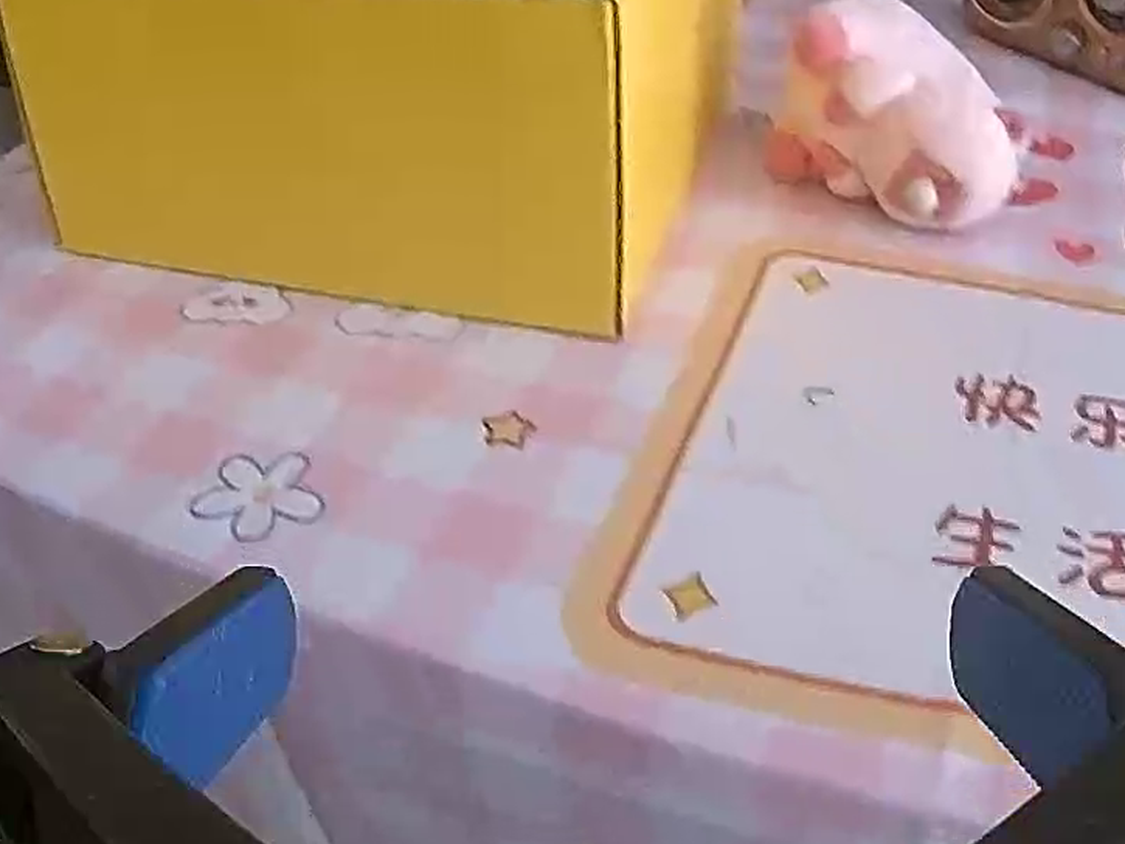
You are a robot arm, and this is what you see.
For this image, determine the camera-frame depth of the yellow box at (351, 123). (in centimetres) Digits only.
36.6

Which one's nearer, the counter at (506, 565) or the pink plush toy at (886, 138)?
counter

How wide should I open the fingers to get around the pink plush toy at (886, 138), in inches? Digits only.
3.8

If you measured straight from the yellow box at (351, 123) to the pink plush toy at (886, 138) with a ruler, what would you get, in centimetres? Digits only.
19.9

